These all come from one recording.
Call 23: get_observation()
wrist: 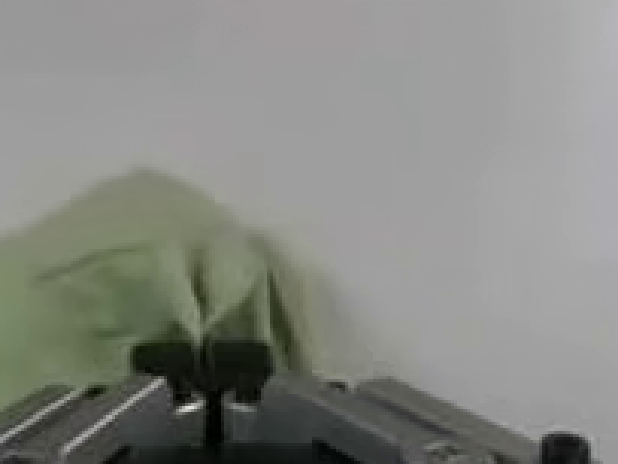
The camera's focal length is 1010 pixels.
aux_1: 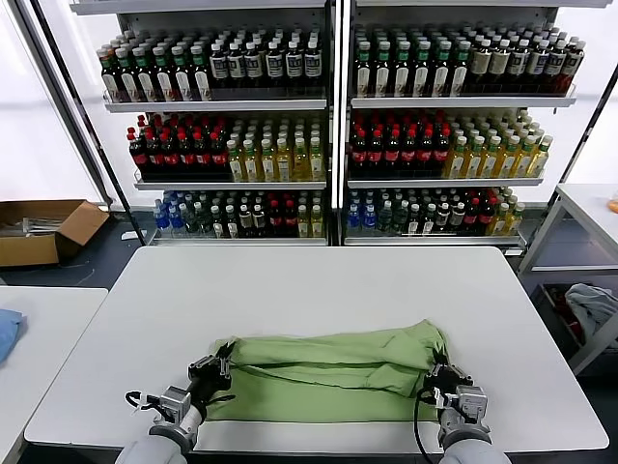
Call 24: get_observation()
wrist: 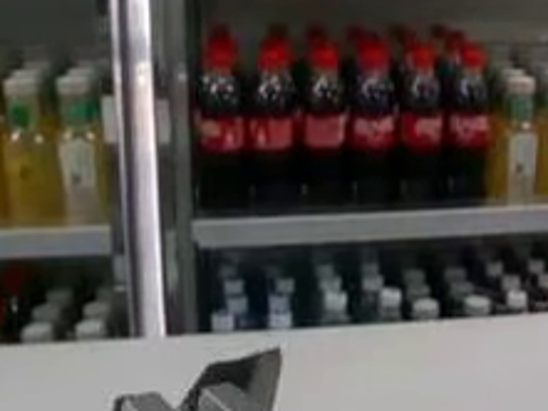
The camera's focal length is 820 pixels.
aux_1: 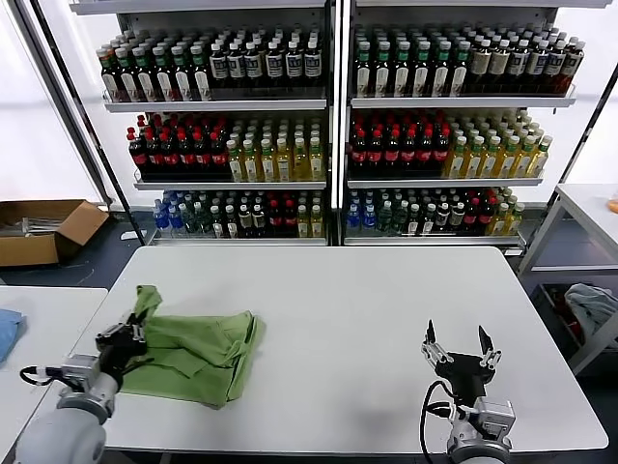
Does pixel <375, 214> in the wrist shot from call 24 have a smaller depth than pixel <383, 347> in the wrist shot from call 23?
no

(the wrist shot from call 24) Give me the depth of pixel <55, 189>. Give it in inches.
46.5

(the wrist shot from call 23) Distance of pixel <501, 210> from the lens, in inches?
14.0

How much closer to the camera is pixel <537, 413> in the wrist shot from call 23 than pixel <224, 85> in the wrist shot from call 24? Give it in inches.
34.1

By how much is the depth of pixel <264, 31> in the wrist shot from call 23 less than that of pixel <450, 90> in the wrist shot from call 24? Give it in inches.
27.5

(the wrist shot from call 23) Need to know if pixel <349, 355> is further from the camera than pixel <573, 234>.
no

